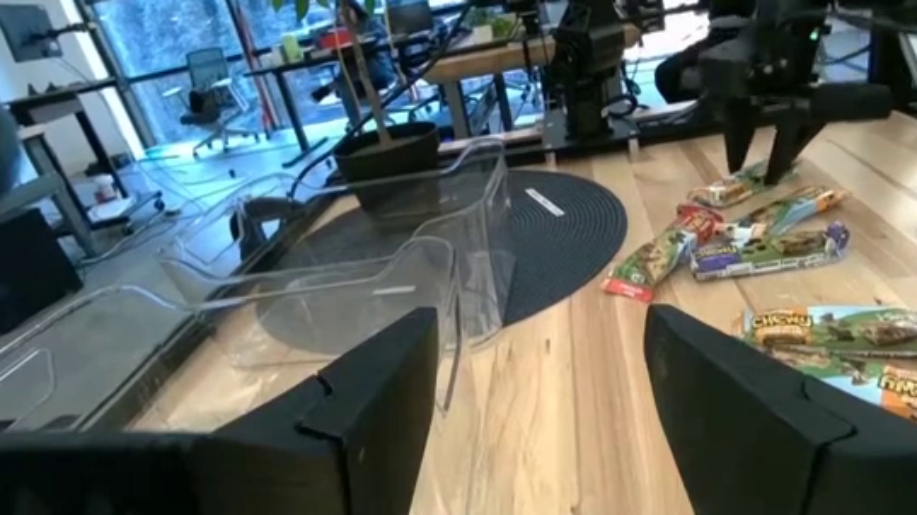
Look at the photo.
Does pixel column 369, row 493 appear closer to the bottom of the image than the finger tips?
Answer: Yes.
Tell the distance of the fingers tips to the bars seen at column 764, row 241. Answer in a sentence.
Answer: The separation between the fingertips and the bars seen at column 764, row 241 measures 14.6 inches.
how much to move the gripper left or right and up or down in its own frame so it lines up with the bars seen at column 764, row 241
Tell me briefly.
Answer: Go 7.7 inches right and 3.6 inches down.
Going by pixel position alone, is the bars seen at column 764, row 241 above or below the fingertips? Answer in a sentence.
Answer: The bars seen at column 764, row 241 appears above the fingertips in the camera image.
